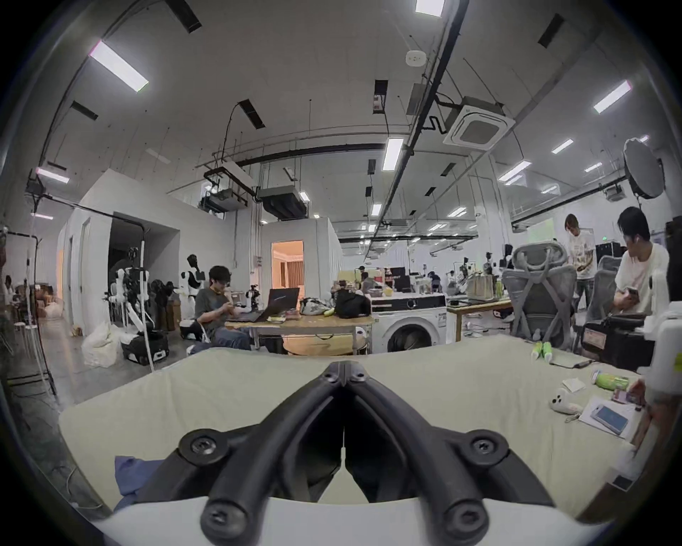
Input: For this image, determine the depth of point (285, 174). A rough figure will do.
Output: 6.8 metres.
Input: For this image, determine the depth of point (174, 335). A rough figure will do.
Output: 3.0 metres.
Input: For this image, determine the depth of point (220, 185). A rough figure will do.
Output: 4.8 metres.
